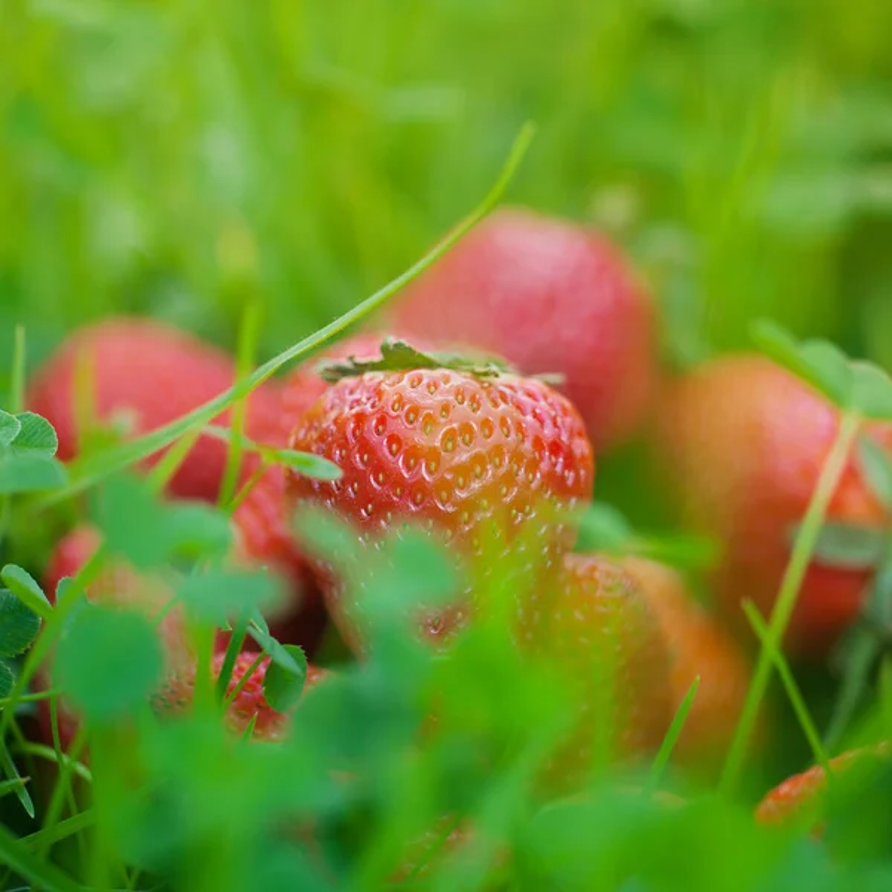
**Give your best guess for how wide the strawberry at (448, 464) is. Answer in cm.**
3.4 centimetres.

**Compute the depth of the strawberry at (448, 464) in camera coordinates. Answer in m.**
0.216 metres.

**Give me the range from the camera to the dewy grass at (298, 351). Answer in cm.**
20.4 centimetres.

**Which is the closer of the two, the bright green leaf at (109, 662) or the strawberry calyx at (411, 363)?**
The bright green leaf.

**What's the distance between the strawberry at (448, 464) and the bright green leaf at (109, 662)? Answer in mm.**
62 millimetres.

